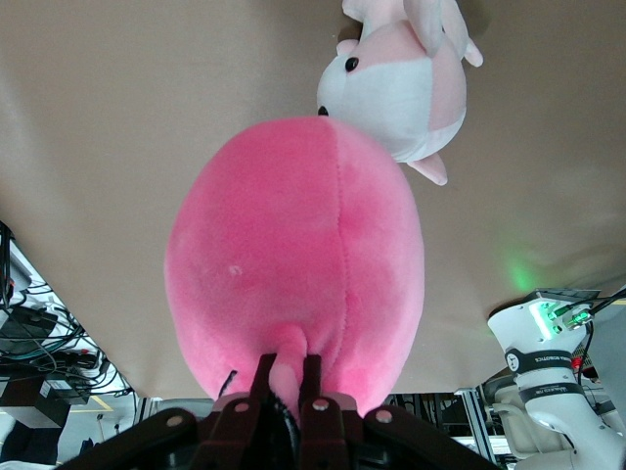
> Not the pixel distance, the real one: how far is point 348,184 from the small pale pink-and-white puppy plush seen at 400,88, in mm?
95 mm
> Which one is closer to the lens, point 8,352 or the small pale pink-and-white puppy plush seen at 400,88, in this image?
The small pale pink-and-white puppy plush seen at 400,88
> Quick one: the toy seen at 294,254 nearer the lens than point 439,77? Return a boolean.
True
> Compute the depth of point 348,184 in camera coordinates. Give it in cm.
19.6 cm
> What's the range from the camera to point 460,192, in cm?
56.1 cm
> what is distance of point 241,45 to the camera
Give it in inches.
15.0 in
